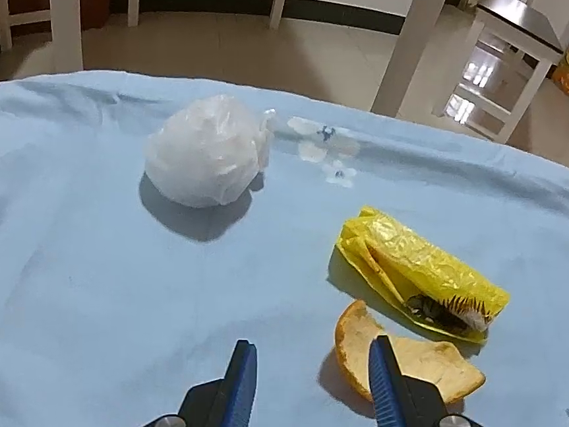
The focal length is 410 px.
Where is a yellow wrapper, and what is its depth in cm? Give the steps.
Position in the image: (422, 279)
Opposite edges: (342, 230), (488, 324)
Apparent span = √((488 − 342)² + (324 − 230)²) = 174 px
Actual span ≈ 8.7 cm
Distance = focal length × actual span / apparent span = 410 × 8.7 / 174 = 20.5 cm
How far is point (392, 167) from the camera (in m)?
0.267
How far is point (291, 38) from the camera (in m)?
1.491
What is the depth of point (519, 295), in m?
0.226
